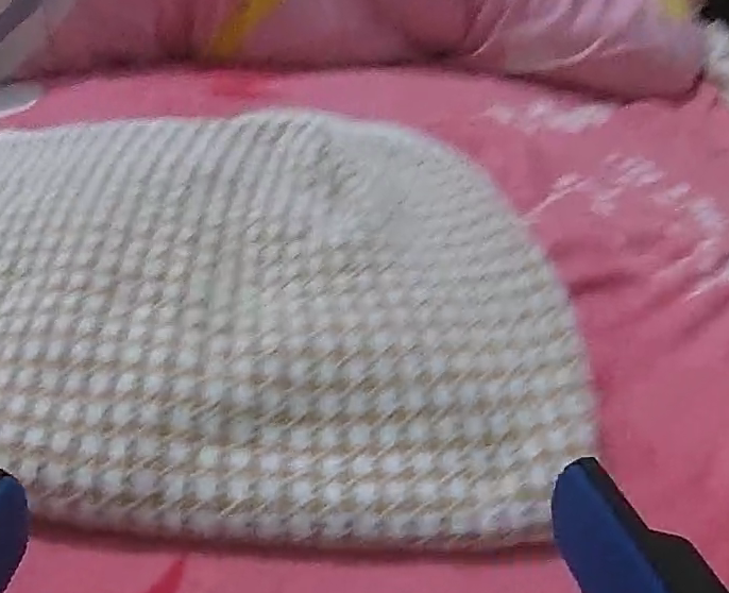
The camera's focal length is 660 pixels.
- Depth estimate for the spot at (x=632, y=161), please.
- Close to 522 millimetres.
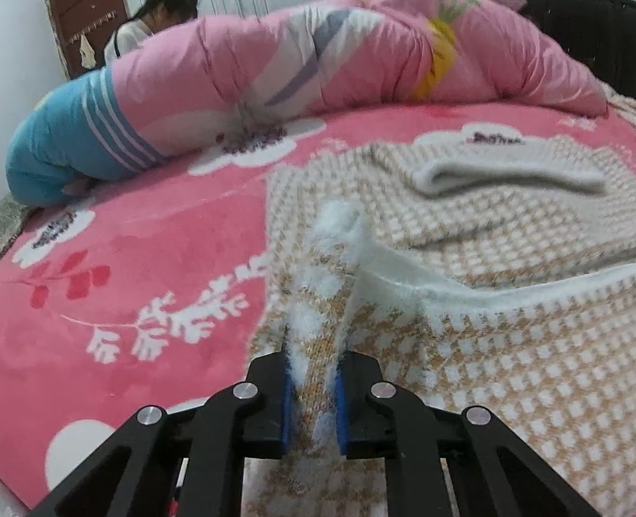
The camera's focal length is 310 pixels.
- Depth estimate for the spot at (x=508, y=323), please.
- Close to 129 millimetres.
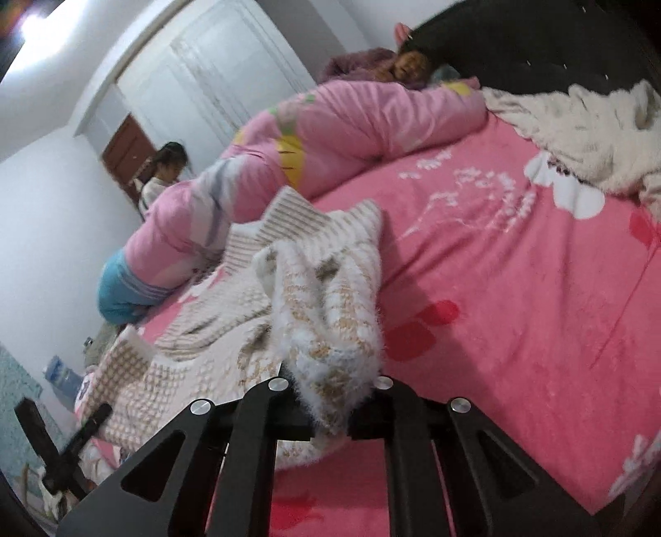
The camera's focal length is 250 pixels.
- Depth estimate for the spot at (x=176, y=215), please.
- Close to 598 millimetres.
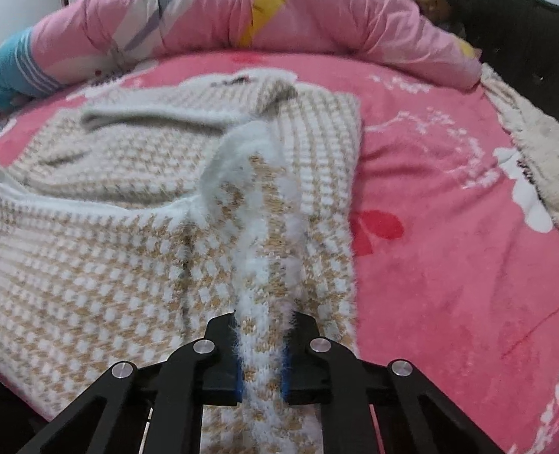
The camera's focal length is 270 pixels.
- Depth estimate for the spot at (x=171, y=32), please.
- Close to 447 millimetres.
